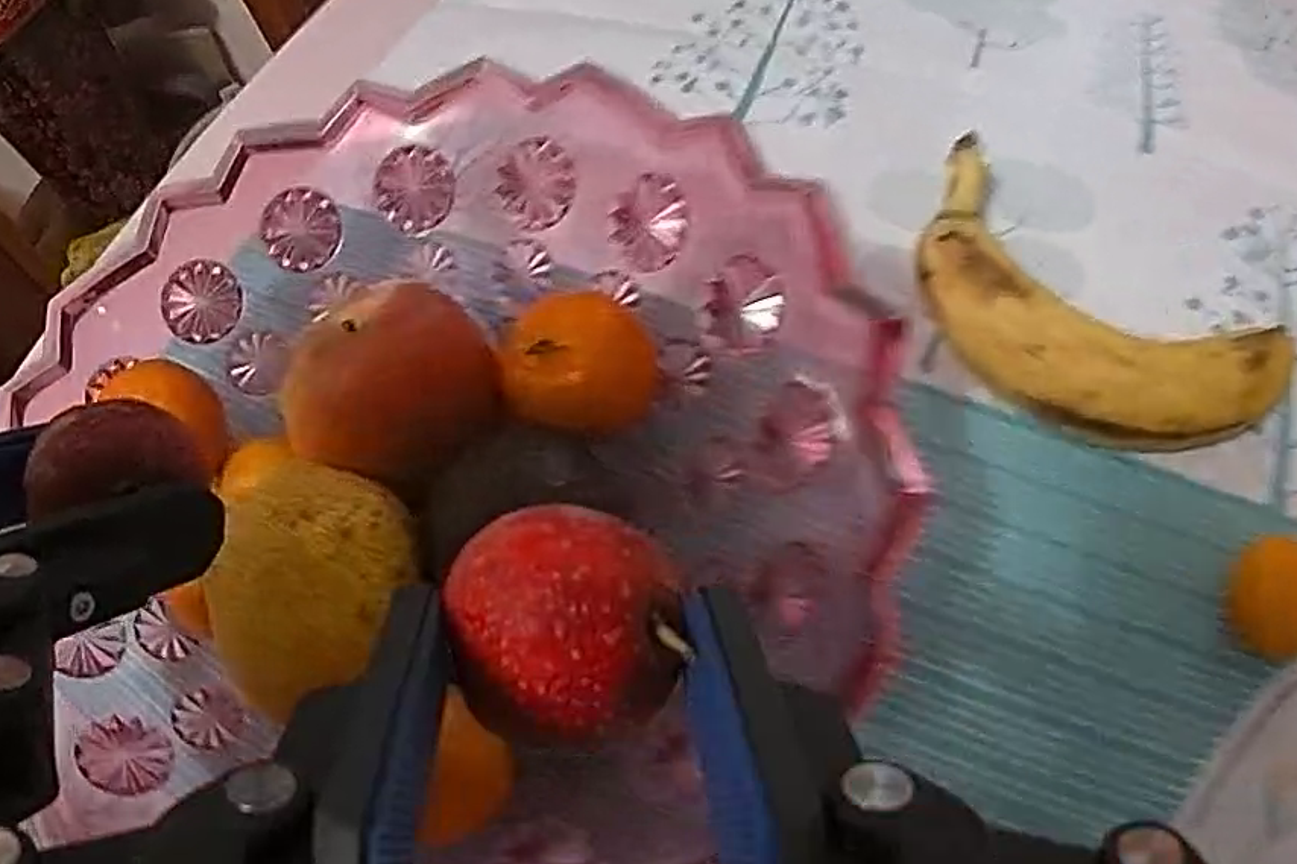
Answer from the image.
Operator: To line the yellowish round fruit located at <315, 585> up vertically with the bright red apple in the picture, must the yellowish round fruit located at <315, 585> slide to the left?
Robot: no
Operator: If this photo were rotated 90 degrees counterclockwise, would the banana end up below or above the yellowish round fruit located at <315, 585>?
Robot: above
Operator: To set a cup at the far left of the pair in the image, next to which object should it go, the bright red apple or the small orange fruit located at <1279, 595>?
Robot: the bright red apple
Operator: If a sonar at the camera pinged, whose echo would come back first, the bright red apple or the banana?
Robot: the bright red apple
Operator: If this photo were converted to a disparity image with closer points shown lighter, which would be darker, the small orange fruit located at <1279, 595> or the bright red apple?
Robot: the small orange fruit
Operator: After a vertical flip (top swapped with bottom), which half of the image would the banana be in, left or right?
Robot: right
